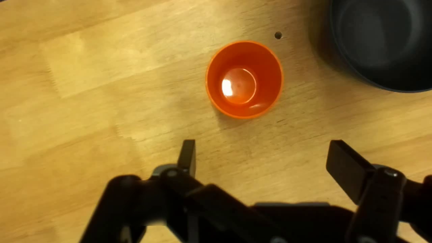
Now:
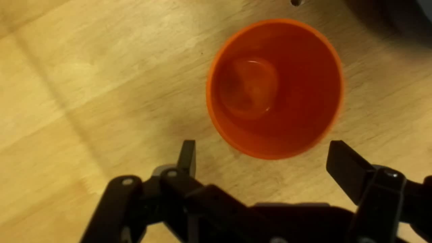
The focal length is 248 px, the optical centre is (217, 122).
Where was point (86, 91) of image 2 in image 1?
[133, 68]
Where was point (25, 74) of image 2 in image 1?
[98, 50]
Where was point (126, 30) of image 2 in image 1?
[166, 35]
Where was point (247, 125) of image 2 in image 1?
[231, 108]
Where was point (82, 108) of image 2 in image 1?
[127, 78]
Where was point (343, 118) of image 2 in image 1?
[299, 118]
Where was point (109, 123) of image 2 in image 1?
[142, 91]
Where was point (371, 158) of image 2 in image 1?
[315, 151]
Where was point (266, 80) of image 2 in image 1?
[250, 82]
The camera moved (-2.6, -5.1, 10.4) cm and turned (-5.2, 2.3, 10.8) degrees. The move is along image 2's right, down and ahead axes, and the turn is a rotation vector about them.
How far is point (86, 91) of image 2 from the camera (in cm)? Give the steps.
In image 1: (133, 68)
Lens distortion: small
Corrected for the turn = (133, 68) rotated by (5.2, -2.3, -10.8) degrees = (109, 61)
Shift in y = 61 - 91 = -30 px
Pixels from centre = 61 - 122 = -61 px
Depth = (focal length * move down - pixels from centre * move ahead) / shift = (248 * (-5.1) - (-61) * 10.4) / (-30) = (-1264.8 - (-634.4)) / (-30) = -630.4 / (-30) = 21.0 cm
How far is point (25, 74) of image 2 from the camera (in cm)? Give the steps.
In image 1: (98, 50)
Lens distortion: small
Corrected for the turn = (98, 50) rotated by (5.2, -2.3, -10.8) degrees = (68, 49)
Shift in x = 68 - 25 = 43 px
Pixels from centre = 68 - 217 = -149 px
Depth = (focal length * move right - pixels from centre * move ahead) / shift = (248 * (-2.6) - (-149) * 10.4) / 43 = (-644.8 - (-1549.6)) / 43 = 904.8 / 43 = 21.0 cm
